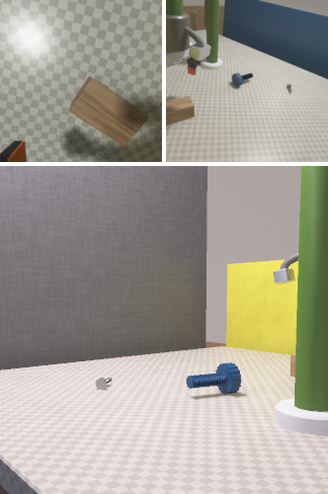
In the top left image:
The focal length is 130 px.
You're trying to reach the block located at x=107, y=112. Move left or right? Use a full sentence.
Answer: To grasp the block located at x=107, y=112, the jaws have to slide right.
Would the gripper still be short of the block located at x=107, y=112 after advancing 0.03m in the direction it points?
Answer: Yes
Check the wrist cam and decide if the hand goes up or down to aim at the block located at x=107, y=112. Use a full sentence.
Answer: Per the wrist feed, pointing the jaws at the block located at x=107, y=112 needs a move up.
